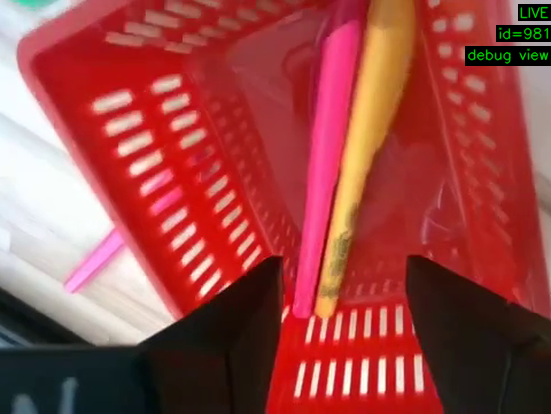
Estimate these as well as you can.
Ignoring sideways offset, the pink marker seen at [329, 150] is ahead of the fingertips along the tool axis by 0.032 m.
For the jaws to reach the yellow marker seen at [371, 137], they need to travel 0.009 m to the right, 0.036 m up and 0.030 m forward.
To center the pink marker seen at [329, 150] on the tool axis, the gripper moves 0.005 m to the left and 0.031 m up.
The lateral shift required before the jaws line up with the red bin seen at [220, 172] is 0.048 m to the left.
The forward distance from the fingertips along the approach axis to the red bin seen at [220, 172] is 0.047 m.
